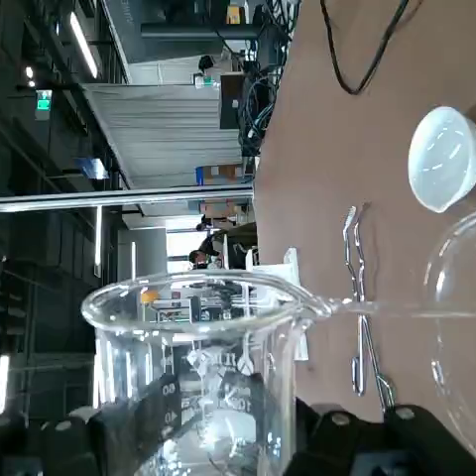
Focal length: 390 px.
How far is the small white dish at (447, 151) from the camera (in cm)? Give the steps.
True size ≈ 6.4 cm
Edge pixels: (417, 199), (470, 120)
Size in pixels = √((470 − 417)² + (199 − 120)²) = 95 px
Distance from the camera = focal length × true size ÷ size in pixels = 390 × 6.4 ÷ 95 = 26.3 cm
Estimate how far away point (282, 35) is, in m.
0.795
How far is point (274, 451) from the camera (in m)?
0.083
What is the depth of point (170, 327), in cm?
9.3
